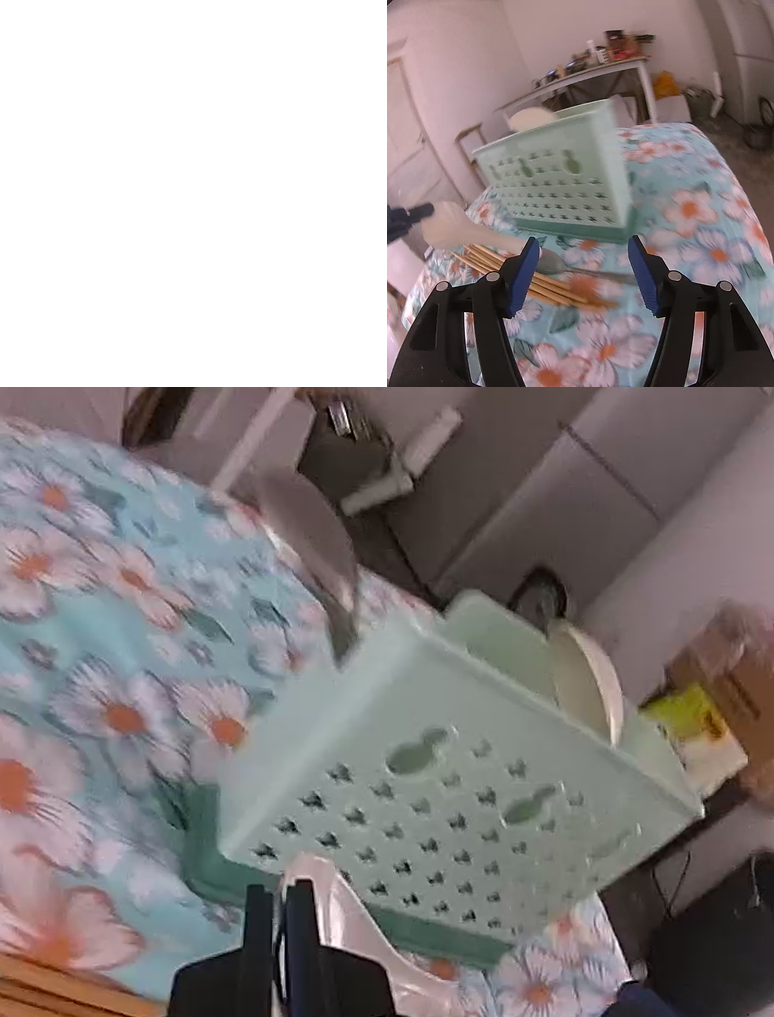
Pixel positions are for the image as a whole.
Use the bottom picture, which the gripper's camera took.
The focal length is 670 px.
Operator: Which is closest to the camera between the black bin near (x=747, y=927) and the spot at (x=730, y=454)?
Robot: the black bin near (x=747, y=927)
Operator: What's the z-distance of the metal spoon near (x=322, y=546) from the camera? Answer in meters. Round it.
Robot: 0.24 meters
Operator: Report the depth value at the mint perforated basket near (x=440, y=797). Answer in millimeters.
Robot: 236 millimeters
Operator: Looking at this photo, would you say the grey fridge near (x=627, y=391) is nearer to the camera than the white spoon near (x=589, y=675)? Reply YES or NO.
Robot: NO
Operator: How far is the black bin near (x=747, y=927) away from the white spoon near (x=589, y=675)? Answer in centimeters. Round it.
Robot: 139 centimeters
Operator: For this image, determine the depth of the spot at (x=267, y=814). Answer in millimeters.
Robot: 229 millimeters
